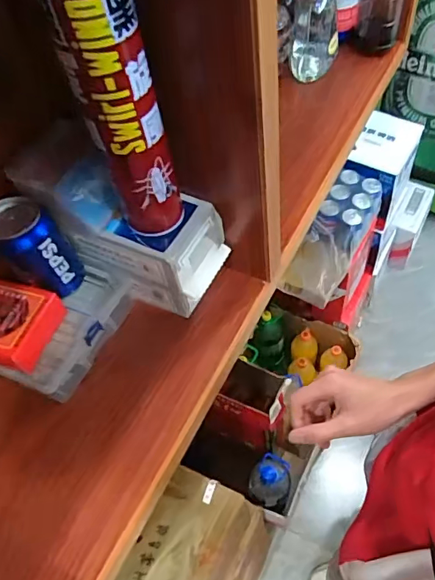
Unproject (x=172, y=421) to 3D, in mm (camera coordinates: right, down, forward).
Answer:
(-49, 155, 561)

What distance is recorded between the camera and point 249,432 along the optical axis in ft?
4.082

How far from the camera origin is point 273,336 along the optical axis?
1.477 m

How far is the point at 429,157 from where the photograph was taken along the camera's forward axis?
1.693m

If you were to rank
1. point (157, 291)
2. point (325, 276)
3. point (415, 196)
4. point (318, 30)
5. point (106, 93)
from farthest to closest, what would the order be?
point (415, 196)
point (325, 276)
point (318, 30)
point (157, 291)
point (106, 93)

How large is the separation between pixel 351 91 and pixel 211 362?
1.997ft

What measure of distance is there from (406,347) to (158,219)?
134.8 centimetres

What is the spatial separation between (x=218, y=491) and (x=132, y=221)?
508 mm

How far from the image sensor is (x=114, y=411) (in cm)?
57.1

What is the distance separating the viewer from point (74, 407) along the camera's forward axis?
572 mm

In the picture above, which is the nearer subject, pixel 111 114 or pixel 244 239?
pixel 111 114

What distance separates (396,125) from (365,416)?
3.607ft

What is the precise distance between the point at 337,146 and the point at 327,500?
1095mm

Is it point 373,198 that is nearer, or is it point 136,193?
point 136,193

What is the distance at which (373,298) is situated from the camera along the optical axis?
5.644ft

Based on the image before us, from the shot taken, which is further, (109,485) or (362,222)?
(362,222)

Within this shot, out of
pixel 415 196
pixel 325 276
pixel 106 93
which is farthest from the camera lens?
pixel 415 196

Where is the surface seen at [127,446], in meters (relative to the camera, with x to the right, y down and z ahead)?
(-0.097, 0.177, 0.547)

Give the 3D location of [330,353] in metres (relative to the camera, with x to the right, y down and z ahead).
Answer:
(0.343, 0.191, 1.368)

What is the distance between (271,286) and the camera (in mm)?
632

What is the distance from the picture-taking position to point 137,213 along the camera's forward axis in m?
0.544

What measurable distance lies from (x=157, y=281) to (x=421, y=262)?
151.0 cm

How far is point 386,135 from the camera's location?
129.0cm
